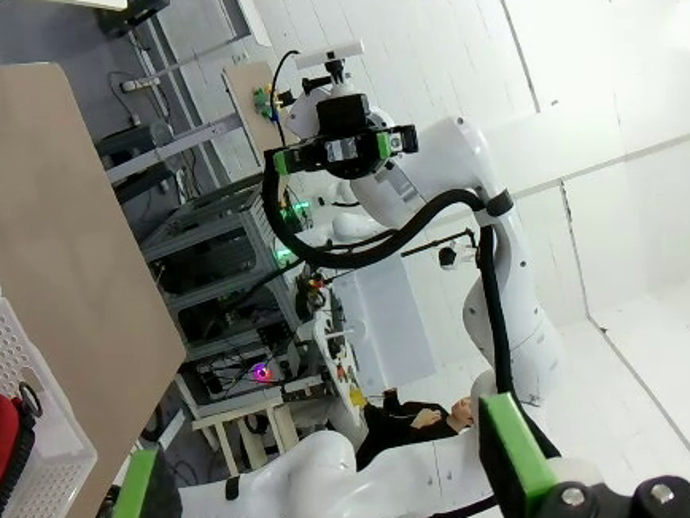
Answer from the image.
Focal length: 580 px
How far is the point at [544, 183] from me, looking through this camera? No need to be exact.
Answer: Approx. 4.0 m.
How much is the distance from the point at [140, 363] to the point at [236, 409]? No need to be exact.
Answer: Approx. 1.9 m.
Find the distance between the point at [29, 50] and the camera. No need to be exact.
Answer: Approx. 2.3 m.
